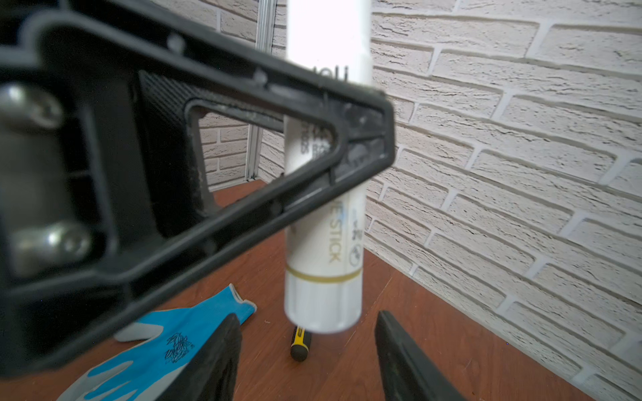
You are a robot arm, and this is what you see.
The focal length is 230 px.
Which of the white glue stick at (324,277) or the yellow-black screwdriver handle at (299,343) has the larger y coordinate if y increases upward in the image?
the white glue stick

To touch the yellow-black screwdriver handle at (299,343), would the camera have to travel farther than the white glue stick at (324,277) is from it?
yes

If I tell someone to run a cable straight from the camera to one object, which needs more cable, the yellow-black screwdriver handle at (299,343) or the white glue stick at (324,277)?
the yellow-black screwdriver handle

